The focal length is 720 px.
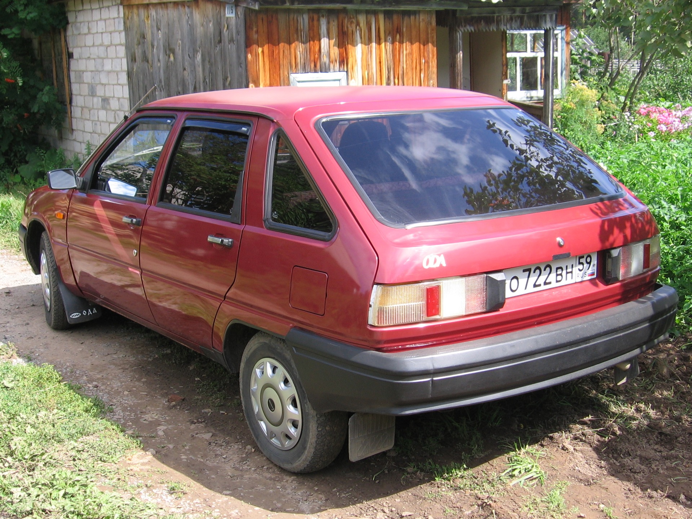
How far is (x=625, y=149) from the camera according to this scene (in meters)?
6.66

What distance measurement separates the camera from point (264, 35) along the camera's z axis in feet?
28.3

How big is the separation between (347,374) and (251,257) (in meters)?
0.82

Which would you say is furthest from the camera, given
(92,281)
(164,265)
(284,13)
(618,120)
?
(618,120)

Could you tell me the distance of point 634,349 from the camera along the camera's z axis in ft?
11.2

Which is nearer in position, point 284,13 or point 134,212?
point 134,212

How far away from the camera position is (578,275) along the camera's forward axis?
3.28m

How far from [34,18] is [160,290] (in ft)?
33.3

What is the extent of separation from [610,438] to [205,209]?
242 centimetres

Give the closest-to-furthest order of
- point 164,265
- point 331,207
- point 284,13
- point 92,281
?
point 331,207
point 164,265
point 92,281
point 284,13

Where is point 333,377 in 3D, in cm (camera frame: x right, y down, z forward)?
(-5, 49, 299)

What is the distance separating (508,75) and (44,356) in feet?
40.5

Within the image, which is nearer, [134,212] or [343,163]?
[343,163]

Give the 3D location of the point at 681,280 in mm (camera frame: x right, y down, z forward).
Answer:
(2124, 131, 4543)

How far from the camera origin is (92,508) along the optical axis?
3.15 meters

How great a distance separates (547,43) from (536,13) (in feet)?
2.28

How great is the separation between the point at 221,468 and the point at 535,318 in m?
1.73

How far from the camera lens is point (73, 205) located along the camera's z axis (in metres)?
5.07

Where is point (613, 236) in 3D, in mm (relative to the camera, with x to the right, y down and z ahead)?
(1257, -106, 3369)

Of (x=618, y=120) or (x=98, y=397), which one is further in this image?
(x=618, y=120)

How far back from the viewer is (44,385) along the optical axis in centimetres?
457

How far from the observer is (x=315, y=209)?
10.4 feet

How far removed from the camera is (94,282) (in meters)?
4.96
